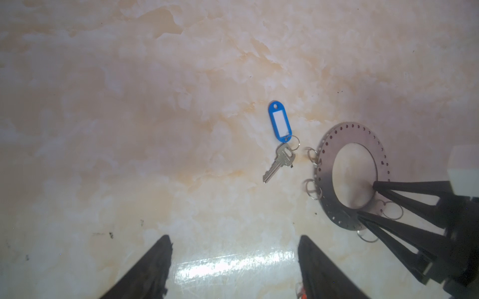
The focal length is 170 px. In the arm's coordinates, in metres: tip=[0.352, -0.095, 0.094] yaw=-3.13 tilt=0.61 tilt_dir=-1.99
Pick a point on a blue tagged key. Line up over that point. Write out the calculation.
Blue tagged key: at (278, 116)
Where the gripper would land: (207, 208)
Error right in the image ≈ 0.083 m
Error up in the image ≈ 0.097 m
Image right, in the arm's axes = (cos(yaw), sin(yaw)) = (cos(-3.13), sin(-3.13)) = (-1.000, -0.012)
Image up, in the arm's axes = (-sin(yaw), cos(yaw)) = (0.012, -1.000)
Move = error right * image right + error up * image up = 0.083 * (-1.000, -0.012) + 0.097 * (0.012, -1.000) = (-0.082, -0.098) m
Goal = tip + move = (0.352, -0.095) + (-0.082, -0.098) = (0.270, -0.193) m
Length of the move = sqrt((-0.082)^2 + (-0.098)^2) = 0.128 m
Lined up to begin with (within 0.02 m)? 0.128 >= 0.02, so no
